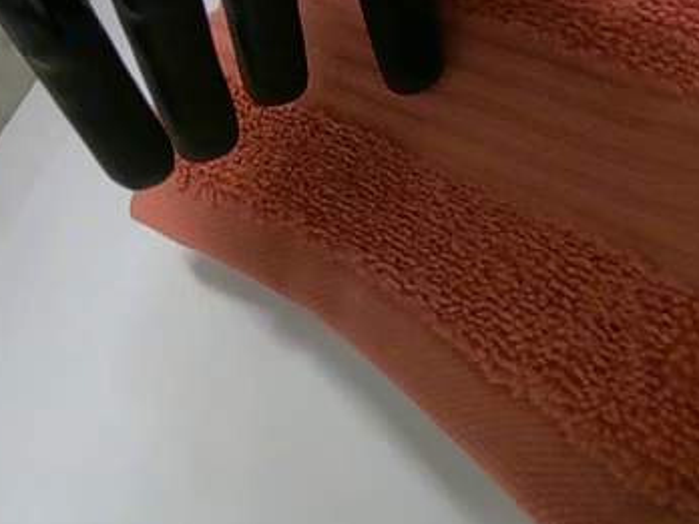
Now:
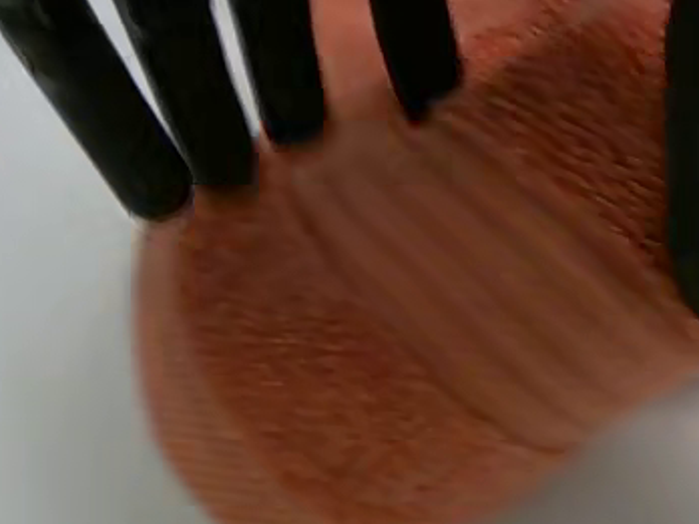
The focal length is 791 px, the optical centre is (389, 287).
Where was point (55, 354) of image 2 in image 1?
[228, 373]
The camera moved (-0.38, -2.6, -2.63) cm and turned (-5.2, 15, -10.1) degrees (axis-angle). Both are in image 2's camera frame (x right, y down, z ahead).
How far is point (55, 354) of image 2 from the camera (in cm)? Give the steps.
In image 1: (228, 373)
Lens distortion: small
Without the rotation = (228, 373) rotated by (5.2, -15, 10.1) degrees = (-11, 254)
Shift in y = 254 - 354 = -100 px
Pixels from centre = 254 - 287 = -33 px
Depth = (focal length · move down - pixels from centre · move ahead) / shift = (791 · (-2.6) - (-33) · (-2.63)) / (-100) = (-2056.6 - 86.79) / (-100) = -2143.39 / (-100) = 21.4 cm
